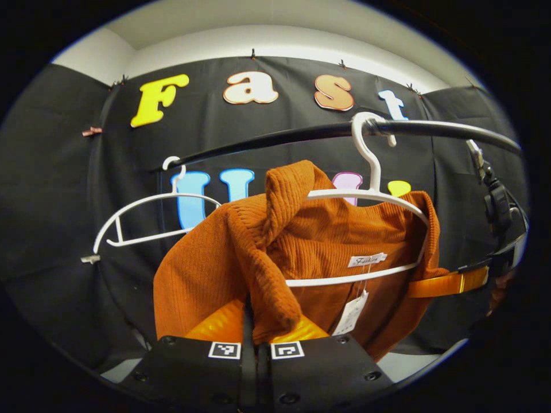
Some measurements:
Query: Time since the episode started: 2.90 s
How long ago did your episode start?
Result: 2.90 s ago
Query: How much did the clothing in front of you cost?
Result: I can't tell what it cost from this photo.
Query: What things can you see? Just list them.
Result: Orange garment, white hangers, rail, colourful letters, black cloth, tags, gripper
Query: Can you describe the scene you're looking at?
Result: An orange corduroy garment is on a white hanger in front of my gripper, beneath a dark rail, with an empty white hanger to the left. Behind them is a black cloth backdrop decorated with large colourful letters, and the view is rounded by a fisheye lens.
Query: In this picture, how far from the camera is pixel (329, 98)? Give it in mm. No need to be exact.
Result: 696
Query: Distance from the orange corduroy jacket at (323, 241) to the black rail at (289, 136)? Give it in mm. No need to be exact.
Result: 141
